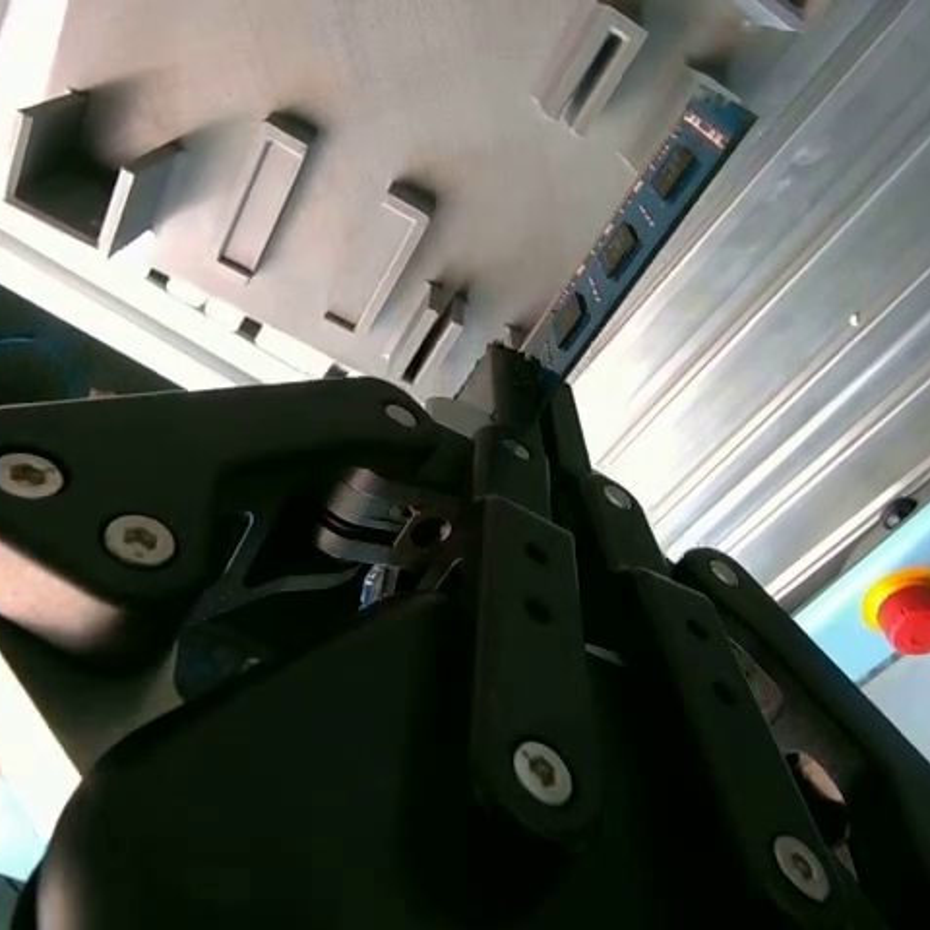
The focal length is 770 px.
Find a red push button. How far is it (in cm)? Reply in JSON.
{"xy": [917, 619], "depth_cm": 30.9}
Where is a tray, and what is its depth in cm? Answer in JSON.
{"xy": [237, 76], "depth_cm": 25.4}
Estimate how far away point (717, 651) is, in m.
0.094
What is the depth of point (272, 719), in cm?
6.7
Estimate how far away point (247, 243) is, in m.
0.277
